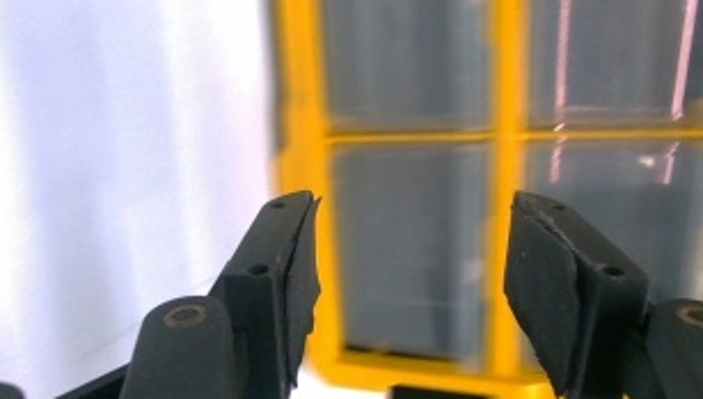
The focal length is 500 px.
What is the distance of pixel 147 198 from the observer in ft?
0.569

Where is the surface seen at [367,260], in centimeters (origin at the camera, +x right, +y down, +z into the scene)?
(0.9, 3.2, 26.1)

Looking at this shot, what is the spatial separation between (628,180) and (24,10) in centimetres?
22.4

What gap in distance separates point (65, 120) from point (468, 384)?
207 mm

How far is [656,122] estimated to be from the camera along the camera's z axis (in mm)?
205

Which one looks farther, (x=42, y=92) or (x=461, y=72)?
(x=461, y=72)

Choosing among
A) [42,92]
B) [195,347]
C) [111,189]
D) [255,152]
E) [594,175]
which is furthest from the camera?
[255,152]

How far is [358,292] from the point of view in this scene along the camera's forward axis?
0.874 ft

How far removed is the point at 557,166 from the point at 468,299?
0.246 feet

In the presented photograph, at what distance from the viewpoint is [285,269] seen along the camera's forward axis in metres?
0.086

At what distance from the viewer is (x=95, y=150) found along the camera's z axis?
0.154 m

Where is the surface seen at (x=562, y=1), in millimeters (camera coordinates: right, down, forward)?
(89, -83, 208)

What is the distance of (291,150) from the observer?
25.0 cm

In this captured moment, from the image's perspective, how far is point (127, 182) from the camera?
0.165 metres

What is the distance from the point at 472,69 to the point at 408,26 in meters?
0.037

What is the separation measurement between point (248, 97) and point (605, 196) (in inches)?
6.59

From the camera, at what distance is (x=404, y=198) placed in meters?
0.247

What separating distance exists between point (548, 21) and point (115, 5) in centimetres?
16.6

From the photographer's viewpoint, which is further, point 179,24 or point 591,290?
point 179,24

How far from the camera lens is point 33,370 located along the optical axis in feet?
0.439

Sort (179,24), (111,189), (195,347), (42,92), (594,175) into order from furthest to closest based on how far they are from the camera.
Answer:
(594,175)
(179,24)
(111,189)
(42,92)
(195,347)

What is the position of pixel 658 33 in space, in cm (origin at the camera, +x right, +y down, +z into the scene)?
(12.5, -6.7, 19.9)

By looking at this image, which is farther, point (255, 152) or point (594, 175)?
point (255, 152)
